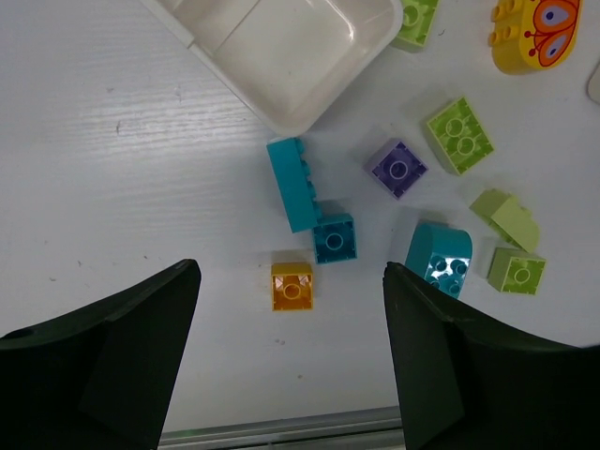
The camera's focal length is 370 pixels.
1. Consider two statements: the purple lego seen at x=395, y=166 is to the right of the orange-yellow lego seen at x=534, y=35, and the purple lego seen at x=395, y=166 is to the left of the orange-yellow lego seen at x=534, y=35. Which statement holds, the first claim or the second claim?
The second claim.
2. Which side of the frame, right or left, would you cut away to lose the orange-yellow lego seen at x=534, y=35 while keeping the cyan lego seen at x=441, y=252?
Right.
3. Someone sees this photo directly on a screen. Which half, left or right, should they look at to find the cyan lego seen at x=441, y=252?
Right.
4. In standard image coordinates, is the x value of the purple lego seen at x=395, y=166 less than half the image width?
No.
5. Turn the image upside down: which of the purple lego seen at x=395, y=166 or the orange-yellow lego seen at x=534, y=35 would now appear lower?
The orange-yellow lego.
